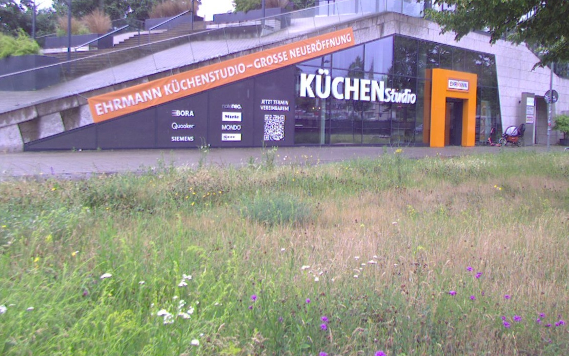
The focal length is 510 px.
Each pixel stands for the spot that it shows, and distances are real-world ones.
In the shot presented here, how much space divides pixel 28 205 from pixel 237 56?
14.1m

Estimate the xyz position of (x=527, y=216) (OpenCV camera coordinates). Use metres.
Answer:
(3.04, 0.46, 6.39)

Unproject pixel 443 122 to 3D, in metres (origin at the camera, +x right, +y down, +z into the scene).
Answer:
(8.41, -2.80, 26.71)

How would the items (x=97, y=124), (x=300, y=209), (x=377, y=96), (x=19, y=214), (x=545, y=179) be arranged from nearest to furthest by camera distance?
(x=19, y=214), (x=300, y=209), (x=545, y=179), (x=97, y=124), (x=377, y=96)

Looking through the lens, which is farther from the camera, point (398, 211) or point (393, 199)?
point (393, 199)

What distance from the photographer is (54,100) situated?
1545 centimetres

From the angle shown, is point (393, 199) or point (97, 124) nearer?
point (393, 199)

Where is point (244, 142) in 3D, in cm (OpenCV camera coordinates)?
(-153, -133, 1970)

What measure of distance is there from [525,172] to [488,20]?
389 cm

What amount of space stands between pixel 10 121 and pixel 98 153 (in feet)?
8.53

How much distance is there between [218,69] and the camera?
734 inches

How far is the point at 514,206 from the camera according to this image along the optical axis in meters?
7.28

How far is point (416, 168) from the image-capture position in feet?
39.3

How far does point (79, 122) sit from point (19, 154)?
6.79 ft

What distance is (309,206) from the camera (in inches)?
260

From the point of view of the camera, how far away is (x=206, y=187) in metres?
7.76

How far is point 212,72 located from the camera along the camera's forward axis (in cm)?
1851

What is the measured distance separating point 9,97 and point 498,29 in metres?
13.6

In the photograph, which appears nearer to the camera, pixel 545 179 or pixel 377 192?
pixel 377 192

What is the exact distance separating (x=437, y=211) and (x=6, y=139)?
13.2 meters

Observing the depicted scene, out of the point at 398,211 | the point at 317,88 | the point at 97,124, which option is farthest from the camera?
the point at 317,88

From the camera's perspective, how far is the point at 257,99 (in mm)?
19813

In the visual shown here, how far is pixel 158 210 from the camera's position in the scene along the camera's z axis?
622 centimetres
